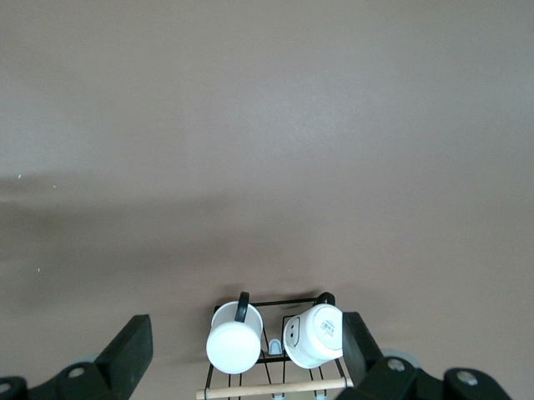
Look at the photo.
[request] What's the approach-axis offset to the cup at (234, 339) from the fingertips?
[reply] 32.2 centimetres
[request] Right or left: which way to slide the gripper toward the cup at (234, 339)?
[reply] left
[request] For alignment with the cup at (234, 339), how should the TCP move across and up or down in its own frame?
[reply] left 4.0 centimetres, down 19.7 centimetres
